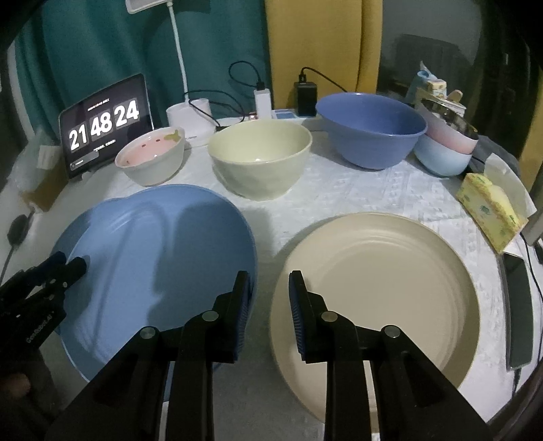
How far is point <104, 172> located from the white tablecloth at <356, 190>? ~472 mm
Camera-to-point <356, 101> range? ~289 mm
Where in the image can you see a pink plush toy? I'd need a view that shows the pink plush toy, and this one doesn't.
